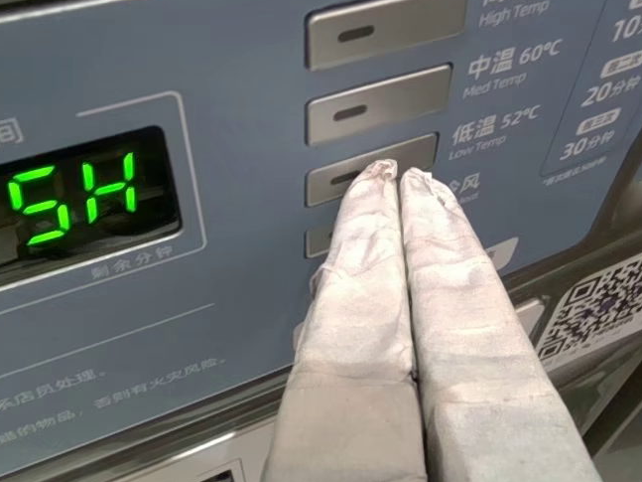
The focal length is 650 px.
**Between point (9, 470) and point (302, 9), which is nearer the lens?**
Point (302, 9).

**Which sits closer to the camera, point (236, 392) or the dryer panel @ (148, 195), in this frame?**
The dryer panel @ (148, 195).

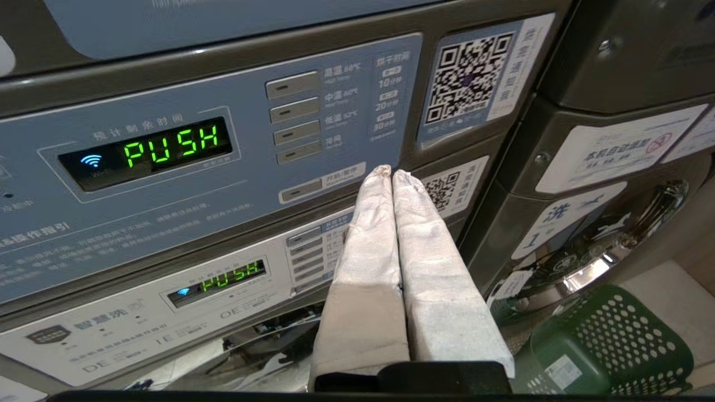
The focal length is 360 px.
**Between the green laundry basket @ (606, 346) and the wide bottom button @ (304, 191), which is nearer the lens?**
The wide bottom button.

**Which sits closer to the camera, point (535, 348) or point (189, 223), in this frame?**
Point (189, 223).

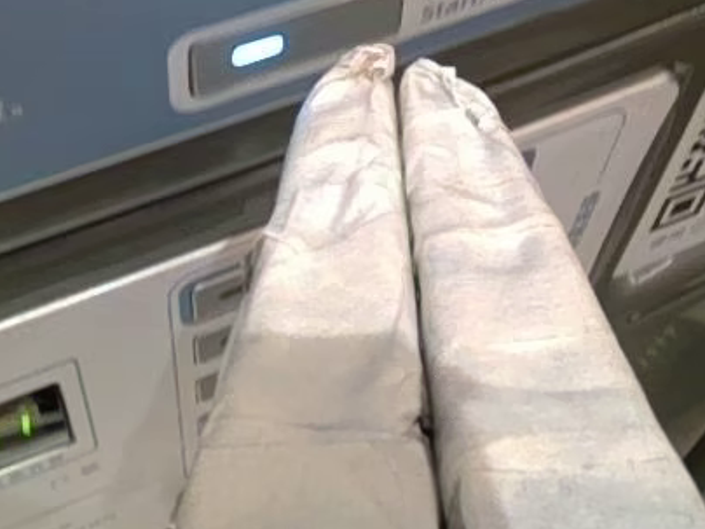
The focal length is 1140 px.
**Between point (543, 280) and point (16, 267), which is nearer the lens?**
Point (543, 280).

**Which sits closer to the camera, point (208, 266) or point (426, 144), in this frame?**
Point (426, 144).

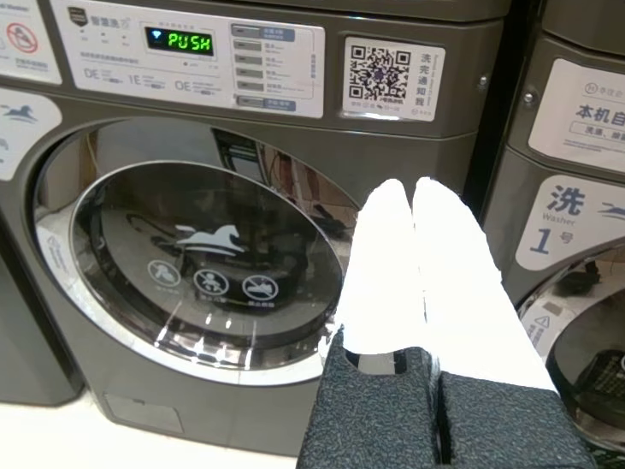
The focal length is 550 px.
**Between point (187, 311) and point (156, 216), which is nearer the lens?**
Point (156, 216).

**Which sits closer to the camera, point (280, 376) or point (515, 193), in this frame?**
Point (515, 193).

